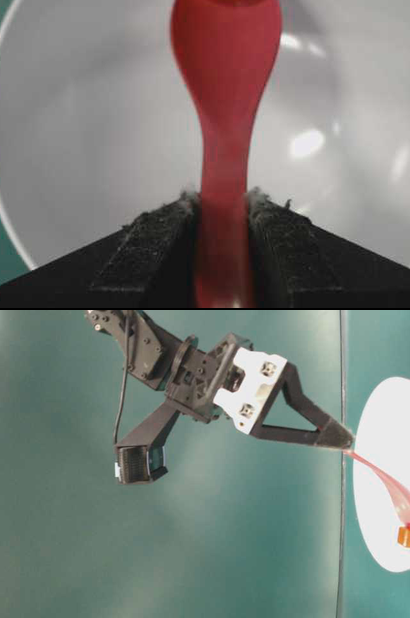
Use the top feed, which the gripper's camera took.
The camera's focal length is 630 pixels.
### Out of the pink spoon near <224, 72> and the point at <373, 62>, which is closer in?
the pink spoon near <224, 72>

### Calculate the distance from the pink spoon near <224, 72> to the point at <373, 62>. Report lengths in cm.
7.3 centimeters

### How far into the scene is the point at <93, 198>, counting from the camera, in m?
0.240 meters

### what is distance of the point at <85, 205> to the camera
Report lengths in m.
0.236 meters

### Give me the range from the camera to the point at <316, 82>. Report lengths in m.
0.249 meters

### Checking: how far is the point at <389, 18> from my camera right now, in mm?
206 millimeters

